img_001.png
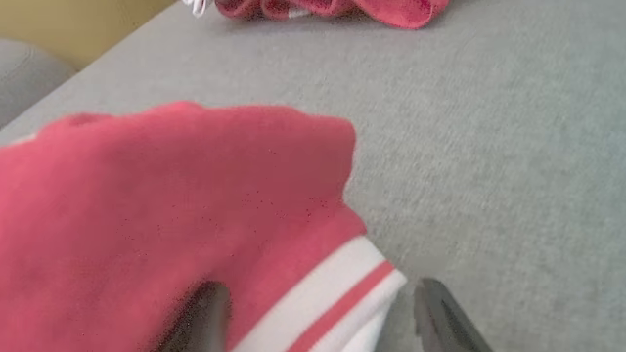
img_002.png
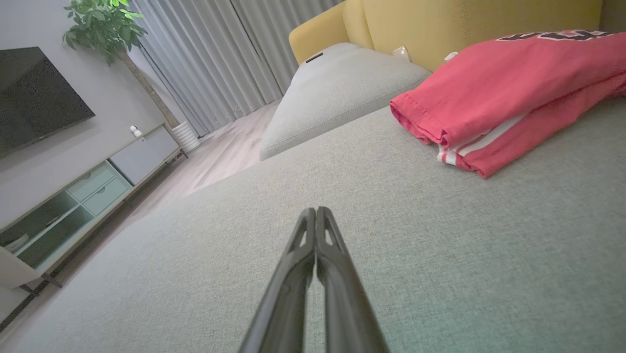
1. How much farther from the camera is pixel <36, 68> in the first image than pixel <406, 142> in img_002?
27.9 centimetres
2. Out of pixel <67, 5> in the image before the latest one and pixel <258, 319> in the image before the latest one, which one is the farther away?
pixel <67, 5> in the image before the latest one
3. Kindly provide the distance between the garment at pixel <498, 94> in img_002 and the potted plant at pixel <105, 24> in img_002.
about 379.7 centimetres
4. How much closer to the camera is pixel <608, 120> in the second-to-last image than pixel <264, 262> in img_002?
5.0 centimetres
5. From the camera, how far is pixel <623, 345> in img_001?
about 11.3 centimetres
